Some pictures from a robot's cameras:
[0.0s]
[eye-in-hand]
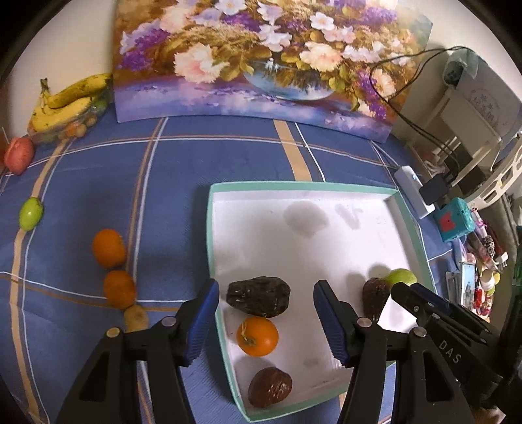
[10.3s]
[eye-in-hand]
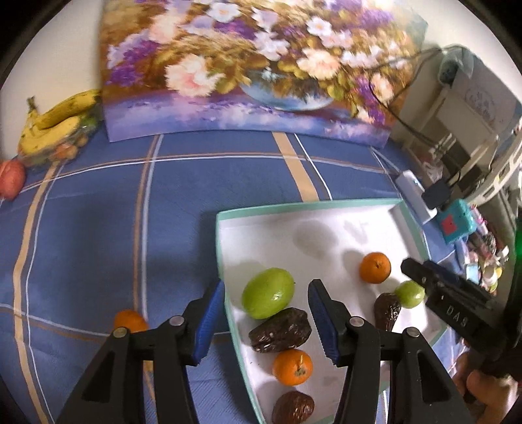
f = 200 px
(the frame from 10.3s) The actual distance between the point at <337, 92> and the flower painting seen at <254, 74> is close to 6 inches.
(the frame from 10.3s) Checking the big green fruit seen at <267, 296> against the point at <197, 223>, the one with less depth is the big green fruit seen at <267, 296>.
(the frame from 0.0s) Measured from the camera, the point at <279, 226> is 9 inches away.
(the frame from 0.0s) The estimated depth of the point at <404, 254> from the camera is 10 inches.
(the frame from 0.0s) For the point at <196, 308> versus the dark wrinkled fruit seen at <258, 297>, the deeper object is the dark wrinkled fruit seen at <258, 297>.
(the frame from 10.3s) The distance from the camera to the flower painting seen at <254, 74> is 9 inches.
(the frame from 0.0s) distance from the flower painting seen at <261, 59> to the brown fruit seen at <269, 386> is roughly 16 inches
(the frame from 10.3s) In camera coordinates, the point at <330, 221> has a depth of 10 inches.
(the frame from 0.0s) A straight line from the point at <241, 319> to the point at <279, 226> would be 4 inches long.
